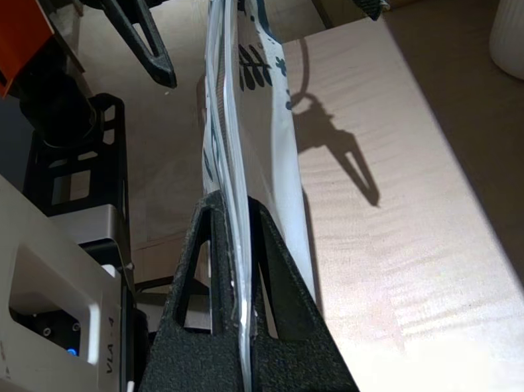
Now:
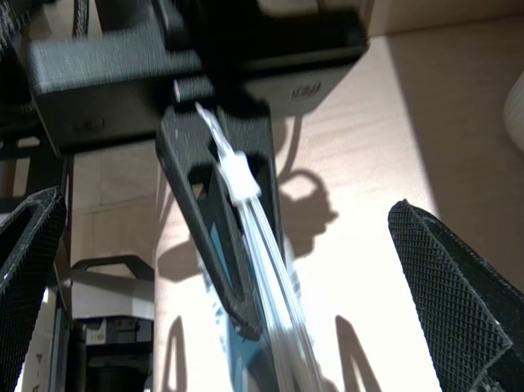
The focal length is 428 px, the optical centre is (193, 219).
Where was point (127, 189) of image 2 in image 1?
[172, 223]
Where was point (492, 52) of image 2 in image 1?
[474, 8]
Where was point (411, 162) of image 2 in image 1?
[414, 99]
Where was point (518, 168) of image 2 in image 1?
[509, 88]
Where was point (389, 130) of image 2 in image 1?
[392, 79]
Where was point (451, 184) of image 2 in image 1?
[451, 110]
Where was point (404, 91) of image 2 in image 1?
[401, 49]
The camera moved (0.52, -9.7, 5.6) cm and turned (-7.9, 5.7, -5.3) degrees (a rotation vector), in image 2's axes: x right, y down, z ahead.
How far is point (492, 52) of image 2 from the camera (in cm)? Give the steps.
In image 1: (474, 8)
Lens distortion: small
With the camera's turn undone = (474, 8) rotated by (7.9, -5.7, 5.3) degrees = (455, -28)
Disparity in y = -28 − 52 = -80 px
Pixels from centre = -28 − 219 = -247 px
Depth = (focal length × move down − pixels from centre × move ahead) / disparity = (428 × (-9.7) − (-247) × 5.6) / (-80) = (-4151.6 − (-1383.2)) / (-80) = -2768.4 / (-80) = 34.6 cm
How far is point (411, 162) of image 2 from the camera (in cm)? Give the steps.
In image 1: (414, 99)
Lens distortion: small
With the camera's turn undone = (414, 99) rotated by (7.9, -5.7, 5.3) degrees = (384, 59)
Disparity in y = 59 − 162 = -103 px
Pixels from centre = 59 − 219 = -160 px
Depth = (focal length × move down − pixels from centre × move ahead) / disparity = (428 × (-9.7) − (-160) × 5.6) / (-103) = (-4151.6 − (-896)) / (-103) = -3255.6 / (-103) = 31.6 cm
